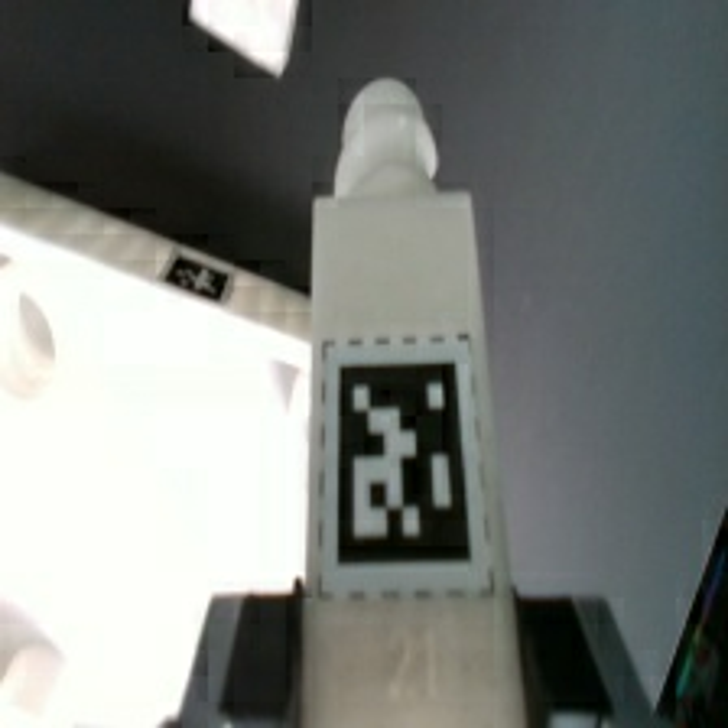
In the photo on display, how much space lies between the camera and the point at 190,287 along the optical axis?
184 mm

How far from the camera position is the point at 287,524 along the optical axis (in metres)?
0.236

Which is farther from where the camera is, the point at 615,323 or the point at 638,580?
the point at 638,580

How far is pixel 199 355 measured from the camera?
0.214 m

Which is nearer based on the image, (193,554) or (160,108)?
(160,108)

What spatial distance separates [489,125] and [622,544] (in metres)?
0.138

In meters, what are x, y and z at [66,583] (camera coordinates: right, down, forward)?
(-0.136, 0.057, 0.232)

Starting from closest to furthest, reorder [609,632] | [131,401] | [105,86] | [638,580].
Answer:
[609,632] → [105,86] → [131,401] → [638,580]

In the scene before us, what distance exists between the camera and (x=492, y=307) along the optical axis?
22.1 centimetres

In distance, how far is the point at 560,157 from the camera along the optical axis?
209 millimetres

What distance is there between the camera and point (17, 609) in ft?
0.766

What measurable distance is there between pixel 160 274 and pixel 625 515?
0.715ft

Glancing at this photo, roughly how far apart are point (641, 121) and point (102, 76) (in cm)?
20.9

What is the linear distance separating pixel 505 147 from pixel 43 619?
0.773ft

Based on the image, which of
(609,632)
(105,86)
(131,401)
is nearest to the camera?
(609,632)

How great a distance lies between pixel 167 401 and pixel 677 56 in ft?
0.724

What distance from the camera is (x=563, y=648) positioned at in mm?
69

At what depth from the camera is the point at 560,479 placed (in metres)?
0.243

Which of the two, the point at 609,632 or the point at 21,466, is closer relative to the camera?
the point at 609,632

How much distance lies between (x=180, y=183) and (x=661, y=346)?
0.209 metres

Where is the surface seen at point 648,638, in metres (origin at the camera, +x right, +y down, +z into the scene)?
(0.145, 0.082, 0.268)

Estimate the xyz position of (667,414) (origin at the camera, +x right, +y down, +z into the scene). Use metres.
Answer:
(0.138, 0.015, 0.238)

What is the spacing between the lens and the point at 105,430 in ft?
0.713
